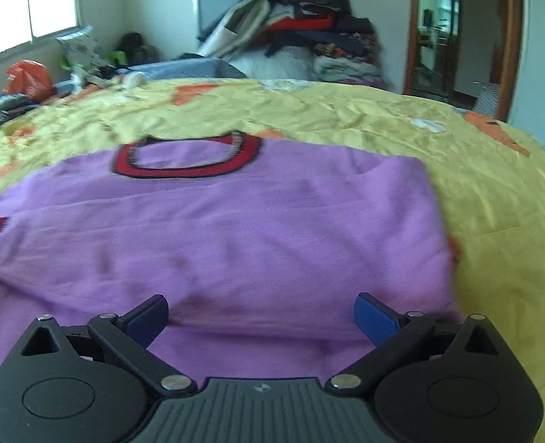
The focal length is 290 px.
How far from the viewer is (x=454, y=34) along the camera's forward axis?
8.568 feet

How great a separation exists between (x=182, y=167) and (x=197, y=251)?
0.129 meters

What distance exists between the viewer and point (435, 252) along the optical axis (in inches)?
6.40

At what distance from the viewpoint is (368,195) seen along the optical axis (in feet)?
0.739

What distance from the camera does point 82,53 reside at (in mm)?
1728

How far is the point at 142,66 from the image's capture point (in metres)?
0.940

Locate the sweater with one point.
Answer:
(227, 241)

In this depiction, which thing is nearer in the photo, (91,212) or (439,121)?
(91,212)

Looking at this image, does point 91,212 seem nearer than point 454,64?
Yes

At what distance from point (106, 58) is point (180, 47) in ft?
2.391

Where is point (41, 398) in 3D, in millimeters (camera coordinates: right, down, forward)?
(-48, 37, 37)

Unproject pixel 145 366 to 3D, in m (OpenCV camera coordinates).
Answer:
(-0.031, 0.035, 0.059)

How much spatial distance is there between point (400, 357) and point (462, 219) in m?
0.196

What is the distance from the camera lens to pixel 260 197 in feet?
0.750

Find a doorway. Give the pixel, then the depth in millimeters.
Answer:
[455,37], 2598 millimeters

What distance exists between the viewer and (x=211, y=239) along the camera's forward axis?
0.192 metres

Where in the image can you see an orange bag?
[28, 77]

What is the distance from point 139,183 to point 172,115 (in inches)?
8.92

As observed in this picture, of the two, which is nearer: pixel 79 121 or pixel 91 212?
pixel 91 212

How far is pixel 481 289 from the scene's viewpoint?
0.503 feet
